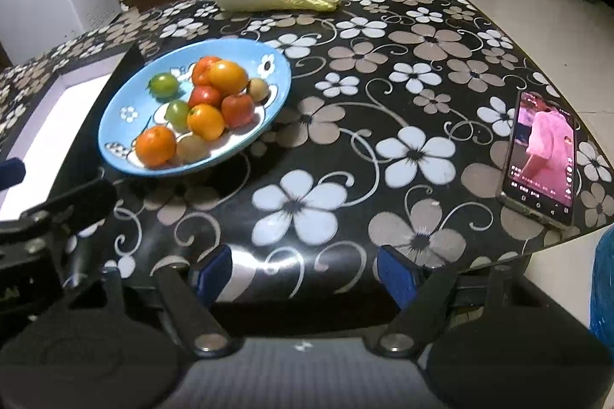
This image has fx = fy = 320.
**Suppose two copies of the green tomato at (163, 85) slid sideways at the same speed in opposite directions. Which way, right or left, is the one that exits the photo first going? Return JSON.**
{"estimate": "left"}

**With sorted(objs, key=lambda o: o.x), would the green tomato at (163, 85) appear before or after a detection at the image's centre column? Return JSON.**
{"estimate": "before"}

